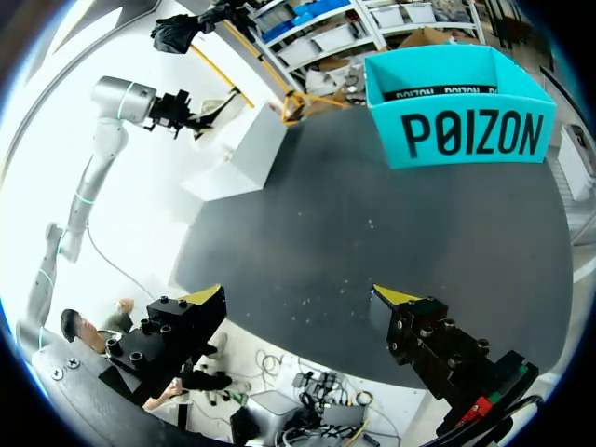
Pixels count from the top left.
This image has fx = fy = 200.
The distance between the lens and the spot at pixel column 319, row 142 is 0.542 m.
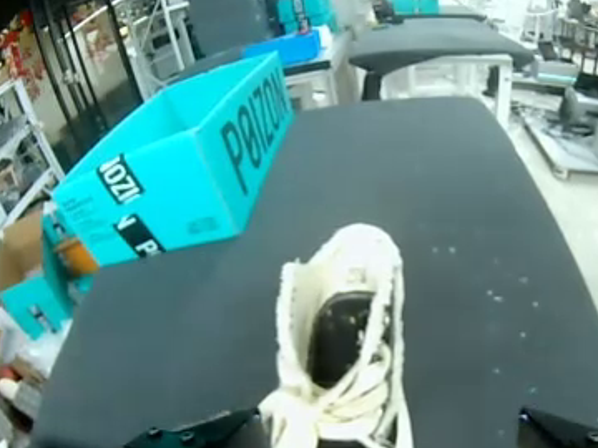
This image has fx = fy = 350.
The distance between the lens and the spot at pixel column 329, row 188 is 0.487 m.
